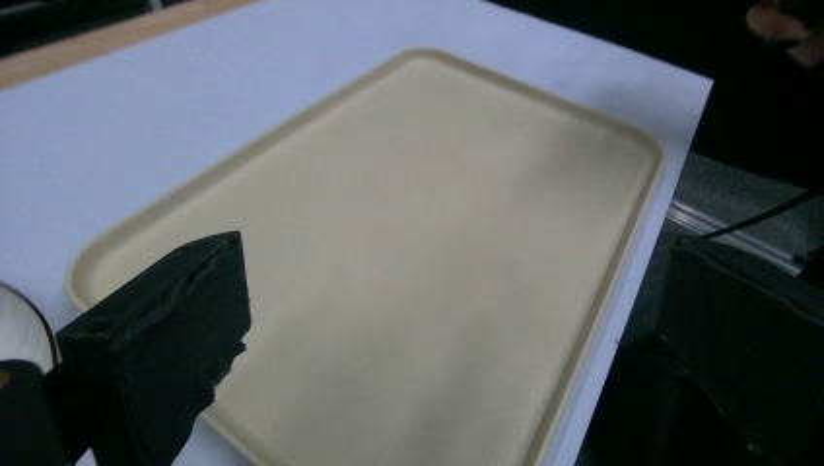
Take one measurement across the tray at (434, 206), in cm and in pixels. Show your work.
Actual span: about 26.7 cm
Opposite edges: (183, 189), (583, 351)
Apparent span = sqrt((583 - 183)^2 + (351 - 189)^2) = 432 px
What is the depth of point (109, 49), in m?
0.418
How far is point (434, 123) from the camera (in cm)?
36.7
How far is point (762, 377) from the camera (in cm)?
6.6
